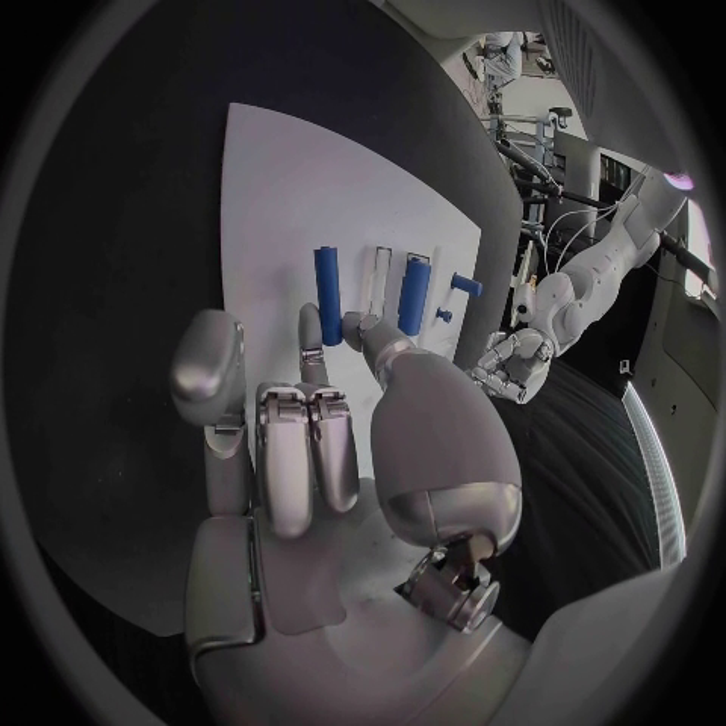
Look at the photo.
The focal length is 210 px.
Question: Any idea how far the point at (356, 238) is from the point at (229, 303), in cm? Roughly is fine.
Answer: ~10 cm.

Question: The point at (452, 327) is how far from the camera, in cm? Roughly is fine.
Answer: ~33 cm.

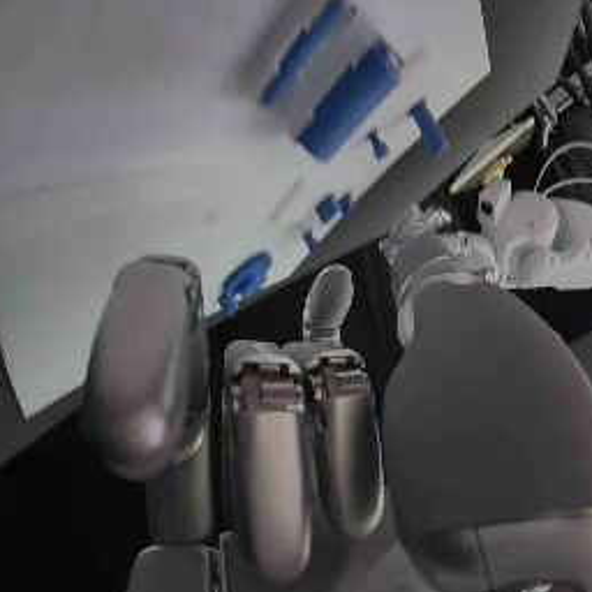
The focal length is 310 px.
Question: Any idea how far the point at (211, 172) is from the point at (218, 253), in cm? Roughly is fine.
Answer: ~10 cm.

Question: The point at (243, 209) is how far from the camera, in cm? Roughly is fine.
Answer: ~24 cm.

